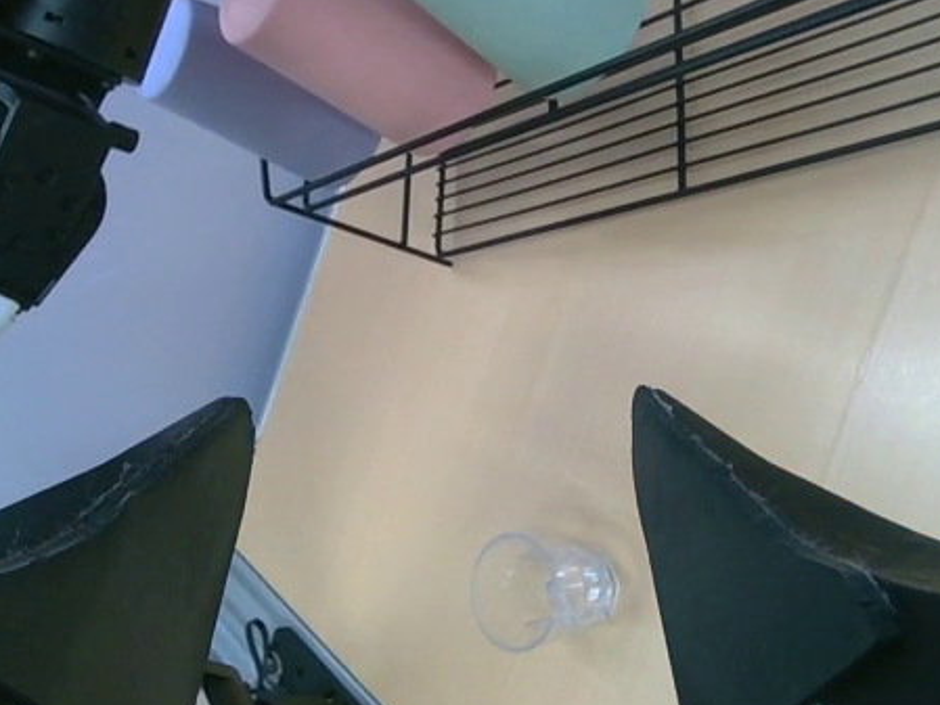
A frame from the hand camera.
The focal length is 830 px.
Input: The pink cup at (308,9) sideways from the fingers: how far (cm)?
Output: 6.7 centimeters to the left
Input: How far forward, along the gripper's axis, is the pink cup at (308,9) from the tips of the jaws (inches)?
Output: Roughly 10.4 inches
